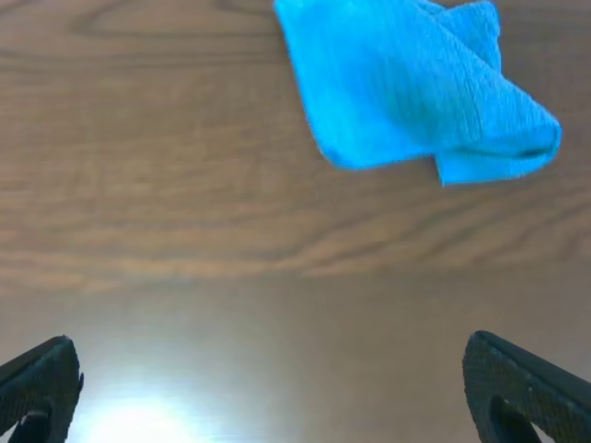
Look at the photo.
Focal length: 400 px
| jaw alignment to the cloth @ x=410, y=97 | Right 114 mm; up 29 mm. |
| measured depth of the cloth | 312 mm. |
